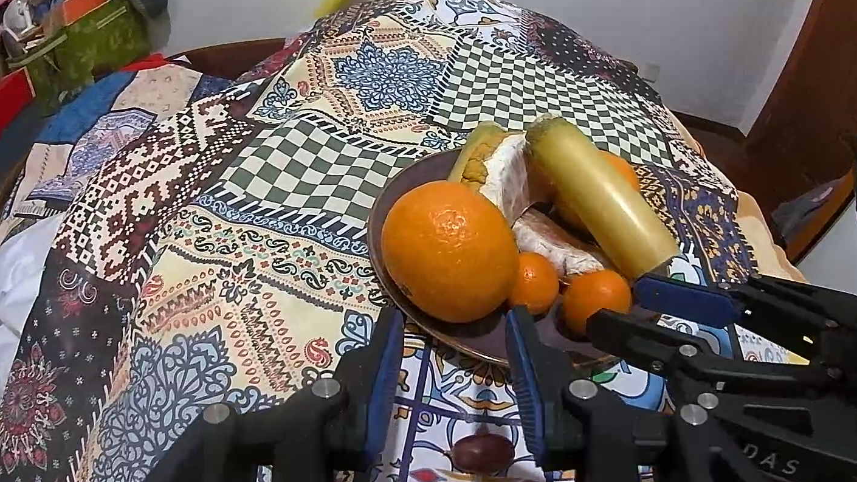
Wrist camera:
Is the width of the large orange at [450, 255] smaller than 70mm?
Yes.

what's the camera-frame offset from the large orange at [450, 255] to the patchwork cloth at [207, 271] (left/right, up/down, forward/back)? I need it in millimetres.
Left 133mm, down 14mm, forward 20mm.

